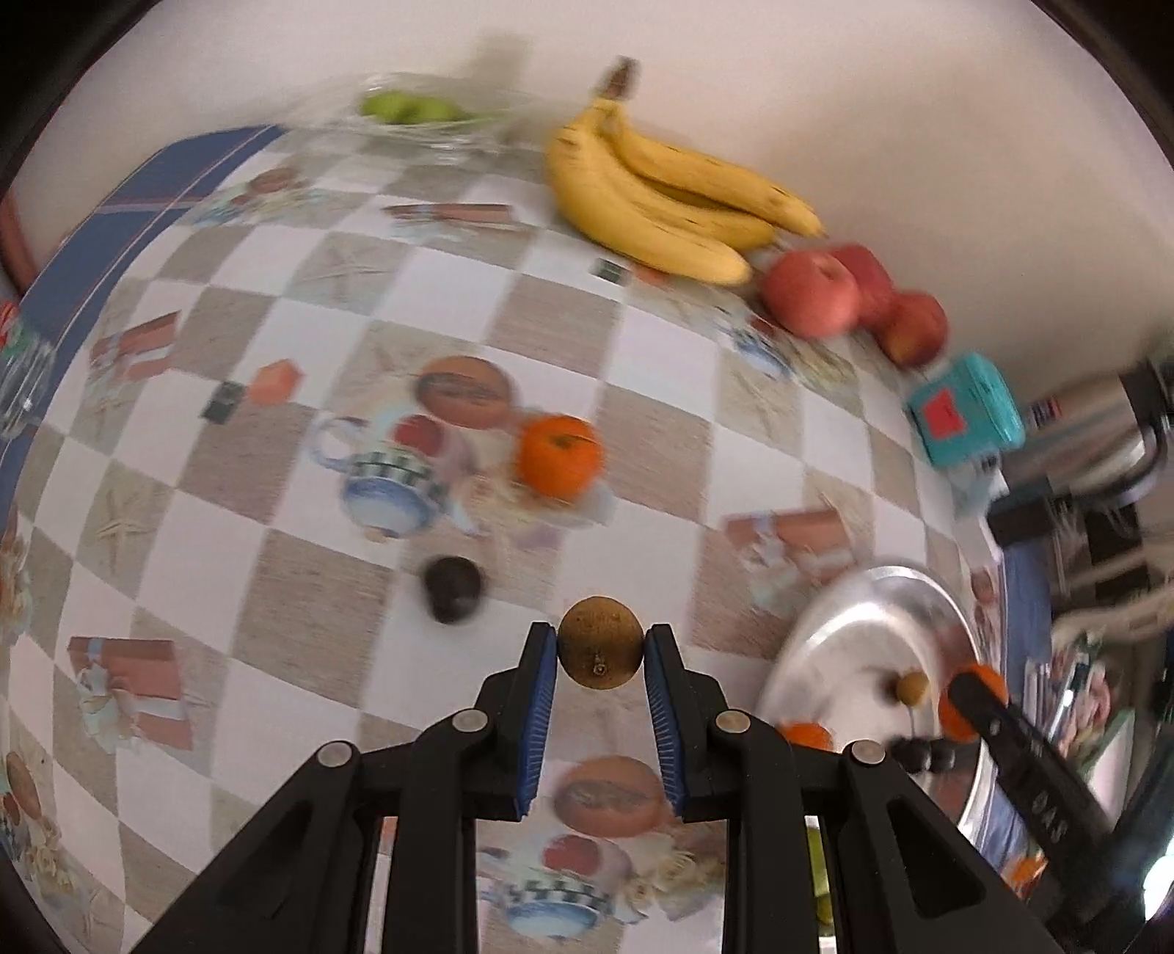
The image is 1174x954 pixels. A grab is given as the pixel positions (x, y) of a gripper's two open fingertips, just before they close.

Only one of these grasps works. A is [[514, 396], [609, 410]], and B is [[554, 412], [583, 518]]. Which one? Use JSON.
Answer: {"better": "B", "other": "misses"}

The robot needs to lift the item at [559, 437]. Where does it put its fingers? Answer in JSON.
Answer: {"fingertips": [[493, 438], [610, 494]]}

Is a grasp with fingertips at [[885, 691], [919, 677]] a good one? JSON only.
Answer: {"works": true}

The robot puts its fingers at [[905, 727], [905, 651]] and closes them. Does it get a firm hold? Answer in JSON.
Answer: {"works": true}

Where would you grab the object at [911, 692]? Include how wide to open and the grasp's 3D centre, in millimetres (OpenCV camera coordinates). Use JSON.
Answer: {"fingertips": [[900, 729], [903, 650]], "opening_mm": 52, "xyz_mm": [198, 112, 225]}

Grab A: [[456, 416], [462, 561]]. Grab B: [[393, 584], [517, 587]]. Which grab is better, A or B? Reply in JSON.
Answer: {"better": "B", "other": "finger_hits_object"}

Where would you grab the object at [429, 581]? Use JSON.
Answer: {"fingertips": [[401, 601], [509, 585]]}

